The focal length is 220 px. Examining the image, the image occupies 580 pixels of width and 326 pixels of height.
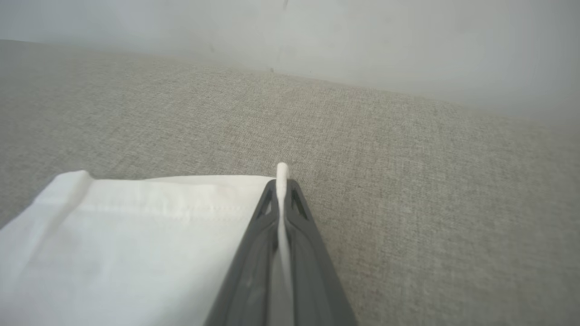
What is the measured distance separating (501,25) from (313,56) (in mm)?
167

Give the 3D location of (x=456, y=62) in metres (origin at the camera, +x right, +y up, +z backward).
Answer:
(0.153, 0.108, -0.200)

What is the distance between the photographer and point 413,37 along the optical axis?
0.200 m

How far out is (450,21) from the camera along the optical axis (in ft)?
0.589

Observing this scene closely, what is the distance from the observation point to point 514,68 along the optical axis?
0.184m

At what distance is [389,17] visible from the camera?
0.196 metres

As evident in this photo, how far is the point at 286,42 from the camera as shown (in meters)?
0.253

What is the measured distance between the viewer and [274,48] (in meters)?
0.264

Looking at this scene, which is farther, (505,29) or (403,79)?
(403,79)

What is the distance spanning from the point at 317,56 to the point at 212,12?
5.40 inches

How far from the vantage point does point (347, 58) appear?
0.239 m

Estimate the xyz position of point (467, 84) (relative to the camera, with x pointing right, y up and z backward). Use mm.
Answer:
(171, 92, -210)

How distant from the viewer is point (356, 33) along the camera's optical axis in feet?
0.712

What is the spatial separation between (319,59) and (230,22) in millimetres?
115

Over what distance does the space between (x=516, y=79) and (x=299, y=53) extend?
21.1cm

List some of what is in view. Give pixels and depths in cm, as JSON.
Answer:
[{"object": "pale wall", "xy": [363, 40], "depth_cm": 21.9}]

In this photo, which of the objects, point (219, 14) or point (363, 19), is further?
point (219, 14)

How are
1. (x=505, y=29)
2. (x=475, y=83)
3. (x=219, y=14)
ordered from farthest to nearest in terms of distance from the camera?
(x=219, y=14) > (x=475, y=83) > (x=505, y=29)
